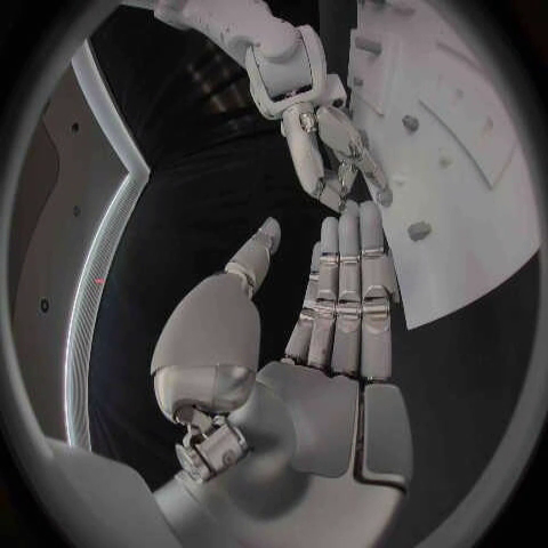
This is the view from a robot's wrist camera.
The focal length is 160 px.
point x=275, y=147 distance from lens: 1.17 m
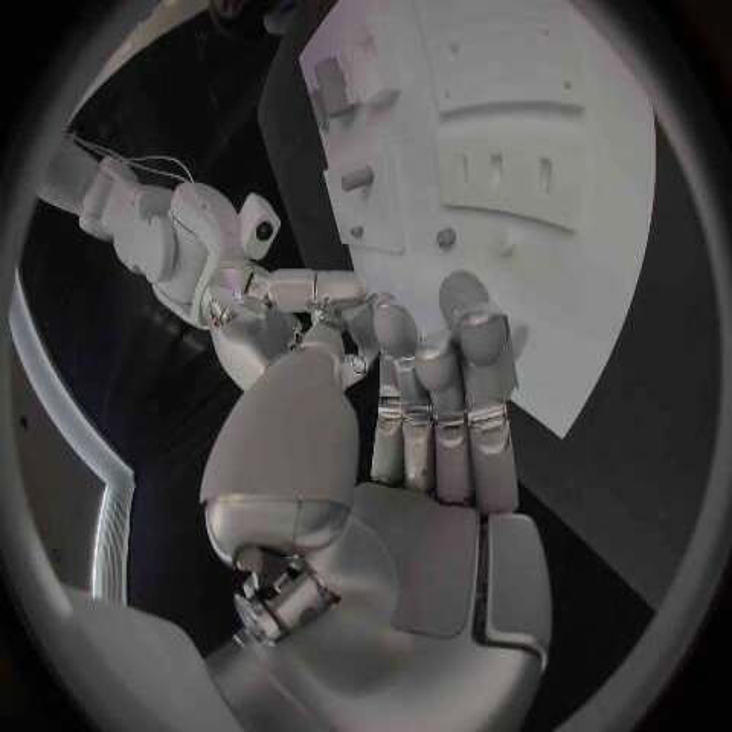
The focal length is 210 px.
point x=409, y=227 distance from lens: 0.20 m
